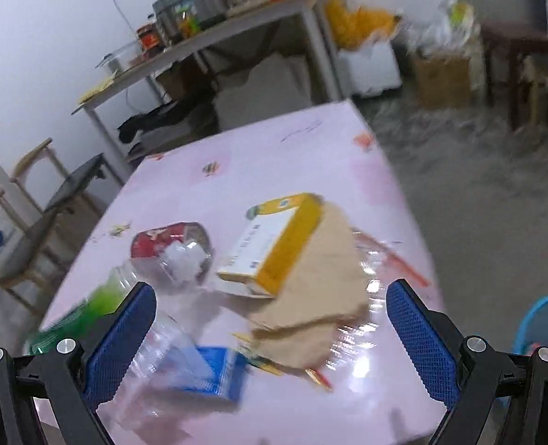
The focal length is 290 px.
I want to know how far the blue packet @ (209, 371) is from the camera. A rough figure will do. Answer in a sentence.
I'd say 20 cm.
What distance separates the red can @ (153, 243) from the camera? A rough figure will do. Answer in a sentence.
The red can @ (153, 243) sits about 29 cm away.
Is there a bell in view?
No
Is there a green plastic bottle in this image?
Yes
So how far away from us is the pink table @ (288, 161) in this picture? A rough figure will do. Tell me briefly.
About 46 cm.
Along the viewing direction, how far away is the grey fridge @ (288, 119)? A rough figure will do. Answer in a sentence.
I don't see the grey fridge anywhere in the frame.
